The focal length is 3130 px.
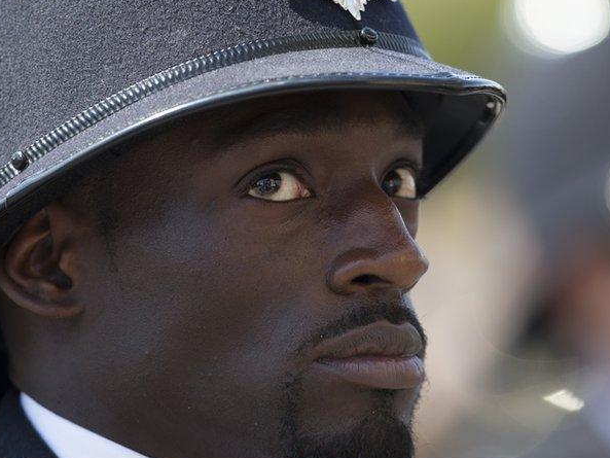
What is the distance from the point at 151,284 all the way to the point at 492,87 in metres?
0.75

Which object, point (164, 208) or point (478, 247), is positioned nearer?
point (164, 208)

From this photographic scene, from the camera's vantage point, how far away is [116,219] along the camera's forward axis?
5.26 m

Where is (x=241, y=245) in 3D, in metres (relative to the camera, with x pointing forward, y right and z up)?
(5.10, -0.10, -0.03)

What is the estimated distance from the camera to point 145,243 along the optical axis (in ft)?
17.1

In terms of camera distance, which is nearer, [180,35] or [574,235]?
[180,35]

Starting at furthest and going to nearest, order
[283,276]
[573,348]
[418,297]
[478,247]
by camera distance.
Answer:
1. [418,297]
2. [478,247]
3. [573,348]
4. [283,276]

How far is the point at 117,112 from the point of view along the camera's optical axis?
16.5 ft

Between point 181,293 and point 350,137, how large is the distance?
394 mm

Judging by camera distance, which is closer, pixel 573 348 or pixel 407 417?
pixel 407 417

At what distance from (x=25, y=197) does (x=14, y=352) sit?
0.66 m

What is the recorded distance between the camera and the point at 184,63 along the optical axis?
5.11 meters

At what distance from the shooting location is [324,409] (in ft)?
16.6

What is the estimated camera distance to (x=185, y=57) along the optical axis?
5.12 m

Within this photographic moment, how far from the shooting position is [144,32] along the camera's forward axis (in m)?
5.18

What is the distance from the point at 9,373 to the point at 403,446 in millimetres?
978

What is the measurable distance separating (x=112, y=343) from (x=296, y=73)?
0.66m

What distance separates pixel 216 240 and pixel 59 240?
40cm

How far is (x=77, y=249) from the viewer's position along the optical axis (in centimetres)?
538

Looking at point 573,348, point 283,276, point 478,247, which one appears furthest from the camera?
point 478,247

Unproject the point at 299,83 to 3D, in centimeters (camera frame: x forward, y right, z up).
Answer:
(482, -1, 22)

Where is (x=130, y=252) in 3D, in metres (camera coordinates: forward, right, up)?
(5.23, -0.29, -0.04)

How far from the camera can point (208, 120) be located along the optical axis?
5.14 metres
